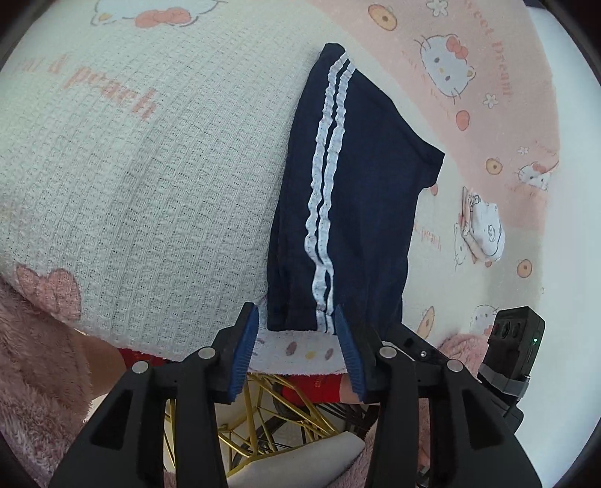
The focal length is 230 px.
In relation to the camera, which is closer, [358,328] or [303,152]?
[358,328]

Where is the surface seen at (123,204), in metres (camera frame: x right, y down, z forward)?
(-0.095, -0.025, 0.101)

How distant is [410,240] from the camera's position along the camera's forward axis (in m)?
0.25

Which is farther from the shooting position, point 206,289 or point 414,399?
point 206,289

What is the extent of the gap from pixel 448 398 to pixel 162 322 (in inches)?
5.64

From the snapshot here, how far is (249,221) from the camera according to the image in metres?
0.15

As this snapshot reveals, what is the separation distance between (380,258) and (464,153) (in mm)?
543

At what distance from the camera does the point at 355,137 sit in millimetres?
196

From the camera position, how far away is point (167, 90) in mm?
109

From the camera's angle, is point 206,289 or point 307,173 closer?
point 206,289

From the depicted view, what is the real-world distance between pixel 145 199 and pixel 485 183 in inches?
33.99

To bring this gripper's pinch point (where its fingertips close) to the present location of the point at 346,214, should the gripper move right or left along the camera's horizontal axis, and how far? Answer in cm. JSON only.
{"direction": "right", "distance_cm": 4.2}

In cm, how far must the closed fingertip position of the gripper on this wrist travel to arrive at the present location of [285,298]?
2.2

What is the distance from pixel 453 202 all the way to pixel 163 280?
483 mm

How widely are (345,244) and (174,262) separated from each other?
125 mm

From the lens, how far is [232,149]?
139mm

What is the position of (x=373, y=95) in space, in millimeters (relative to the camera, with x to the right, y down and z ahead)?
(91, -179, 217)

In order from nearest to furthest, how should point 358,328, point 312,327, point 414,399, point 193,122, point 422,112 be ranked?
1. point 414,399
2. point 358,328
3. point 193,122
4. point 312,327
5. point 422,112

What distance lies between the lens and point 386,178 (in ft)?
0.73

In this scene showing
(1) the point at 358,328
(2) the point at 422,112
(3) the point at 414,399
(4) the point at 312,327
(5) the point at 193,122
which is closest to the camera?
(3) the point at 414,399

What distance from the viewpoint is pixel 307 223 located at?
157 millimetres

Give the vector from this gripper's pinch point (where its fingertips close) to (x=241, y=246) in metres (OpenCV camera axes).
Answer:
(-0.034, -0.036, 0.013)

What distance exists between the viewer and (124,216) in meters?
0.10

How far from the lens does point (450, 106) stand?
42.4cm

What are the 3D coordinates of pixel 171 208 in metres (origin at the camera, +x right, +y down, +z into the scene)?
(-0.071, -0.023, 0.118)

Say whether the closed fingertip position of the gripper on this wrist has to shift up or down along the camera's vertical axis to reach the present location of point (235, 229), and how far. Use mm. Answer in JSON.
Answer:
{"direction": "up", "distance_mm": 47}

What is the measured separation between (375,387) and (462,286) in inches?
19.85
